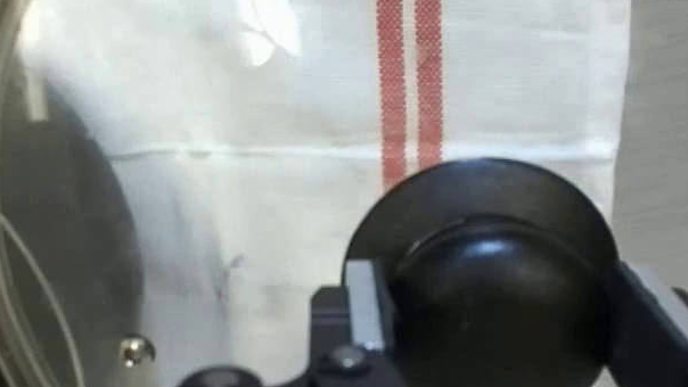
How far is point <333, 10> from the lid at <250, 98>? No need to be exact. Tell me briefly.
The straight-line distance between point <333, 10> and the lid at <250, 98> is 5 cm.
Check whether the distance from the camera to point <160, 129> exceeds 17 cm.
yes
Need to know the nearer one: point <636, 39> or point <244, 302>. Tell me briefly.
The nearer to the camera, of point <636, 39> and point <244, 302>, is point <636, 39>.
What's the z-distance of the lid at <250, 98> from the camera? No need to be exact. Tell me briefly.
Looking through the camera, the lid at <250, 98> is about 34 cm away.
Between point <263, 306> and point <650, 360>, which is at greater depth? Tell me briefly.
Seen from the camera, of point <263, 306> and point <650, 360> the further one is point <263, 306>.
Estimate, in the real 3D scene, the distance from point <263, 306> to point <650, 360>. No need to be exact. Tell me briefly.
The 3D distance between point <263, 306> and point <650, 360> comes to 25 cm.
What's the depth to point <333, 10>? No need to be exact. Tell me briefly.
Point <333, 10> lies at roughly 33 cm from the camera.
